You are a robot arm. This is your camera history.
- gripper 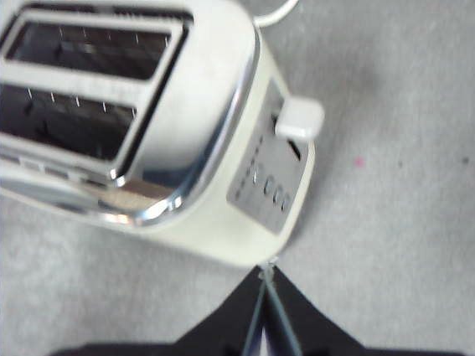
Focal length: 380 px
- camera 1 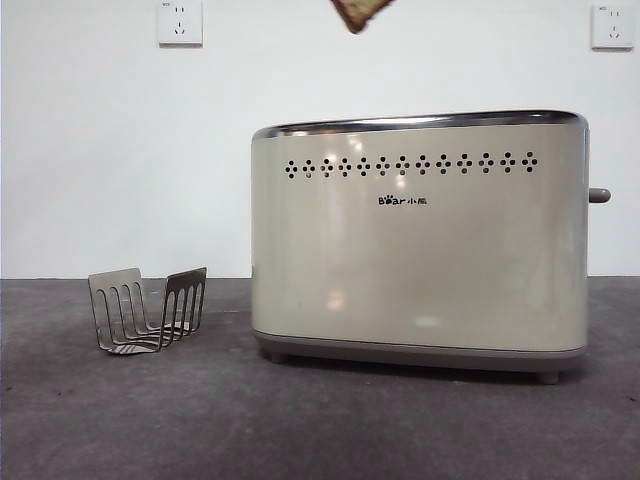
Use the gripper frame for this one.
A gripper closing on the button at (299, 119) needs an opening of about 0.03m.
